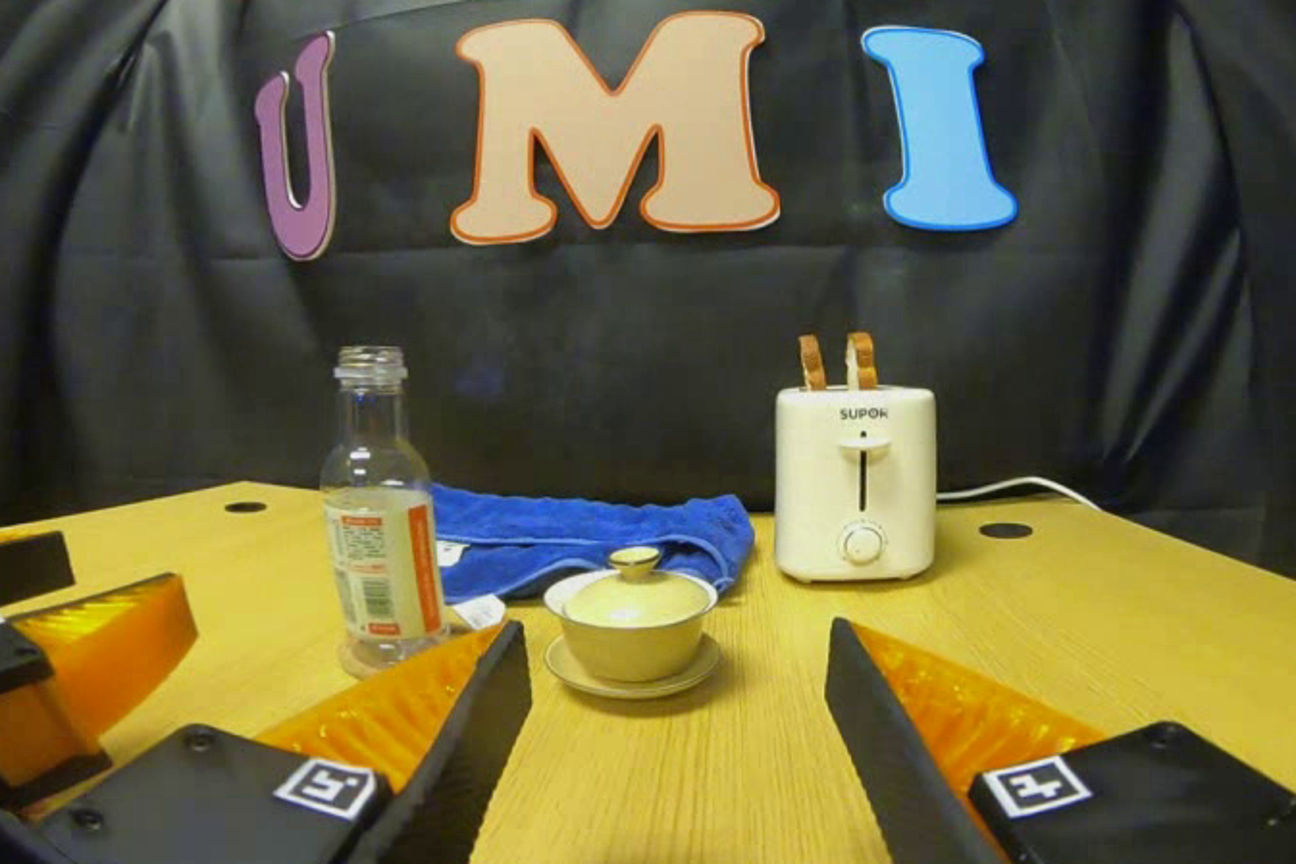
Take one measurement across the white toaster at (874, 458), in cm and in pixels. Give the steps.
True span ≈ 12.6 cm
Edge pixels: (775, 458), (936, 458)
Span in pixels = 936 - 775 = 161 px
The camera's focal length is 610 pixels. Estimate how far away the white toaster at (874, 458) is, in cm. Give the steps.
Depth = focal length * true span / span in pixels = 610 * 12.6 / 161 = 47.7 cm
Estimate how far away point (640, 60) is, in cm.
63.3
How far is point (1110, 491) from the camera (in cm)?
64.9
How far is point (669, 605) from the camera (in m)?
0.289
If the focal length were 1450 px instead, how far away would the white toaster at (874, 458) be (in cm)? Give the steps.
Depth = focal length * true span / span in pixels = 1450 * 12.6 / 161 = 113.5 cm
